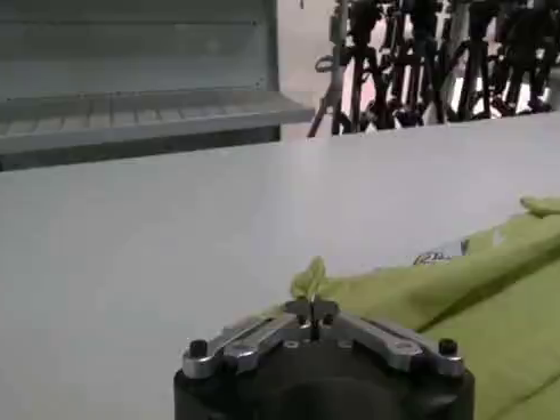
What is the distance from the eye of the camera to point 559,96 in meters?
1.54

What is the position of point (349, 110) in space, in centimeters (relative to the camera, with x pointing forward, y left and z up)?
(134.0, -24.8, 35.6)

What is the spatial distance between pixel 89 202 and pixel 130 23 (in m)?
0.96

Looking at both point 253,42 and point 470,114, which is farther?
point 470,114

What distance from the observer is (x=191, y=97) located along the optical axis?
3.896 ft

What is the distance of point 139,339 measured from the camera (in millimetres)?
238

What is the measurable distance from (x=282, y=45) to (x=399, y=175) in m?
1.03

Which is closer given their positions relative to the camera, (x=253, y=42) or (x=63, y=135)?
(x=63, y=135)

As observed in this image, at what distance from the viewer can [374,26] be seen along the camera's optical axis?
118.8 cm

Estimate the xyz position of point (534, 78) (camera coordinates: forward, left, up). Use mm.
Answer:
(1481, -1021, 529)

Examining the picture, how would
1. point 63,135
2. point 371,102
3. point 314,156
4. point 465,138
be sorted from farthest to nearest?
1. point 371,102
2. point 63,135
3. point 465,138
4. point 314,156

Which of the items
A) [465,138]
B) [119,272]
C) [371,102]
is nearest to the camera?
[119,272]

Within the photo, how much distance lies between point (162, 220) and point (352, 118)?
1.00 metres

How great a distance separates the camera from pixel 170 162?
524 mm

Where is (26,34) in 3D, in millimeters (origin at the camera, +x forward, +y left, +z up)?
(1070, 711, 491)

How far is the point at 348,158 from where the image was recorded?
54.8 cm

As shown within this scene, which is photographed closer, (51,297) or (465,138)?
(51,297)

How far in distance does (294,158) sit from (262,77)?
0.92m

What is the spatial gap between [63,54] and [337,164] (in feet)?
3.33

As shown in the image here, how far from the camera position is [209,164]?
1.692 ft

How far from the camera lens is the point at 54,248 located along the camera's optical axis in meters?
0.33

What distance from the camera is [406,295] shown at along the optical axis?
0.24 m

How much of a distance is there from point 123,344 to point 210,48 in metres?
1.21
